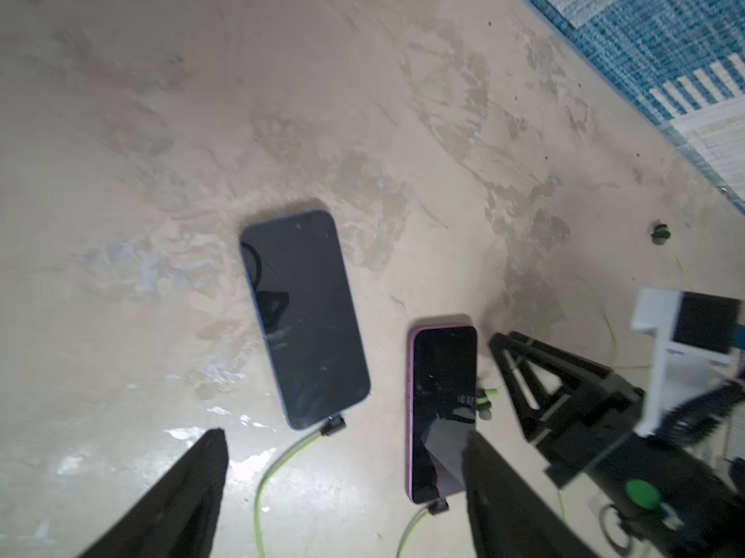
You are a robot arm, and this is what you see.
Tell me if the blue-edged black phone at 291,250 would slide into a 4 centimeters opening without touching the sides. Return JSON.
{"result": false}
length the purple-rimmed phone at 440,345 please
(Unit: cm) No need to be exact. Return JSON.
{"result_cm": 15}
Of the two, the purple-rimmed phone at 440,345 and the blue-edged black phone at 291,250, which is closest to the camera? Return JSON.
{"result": "blue-edged black phone"}
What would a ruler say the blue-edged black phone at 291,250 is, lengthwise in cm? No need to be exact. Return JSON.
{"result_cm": 14}
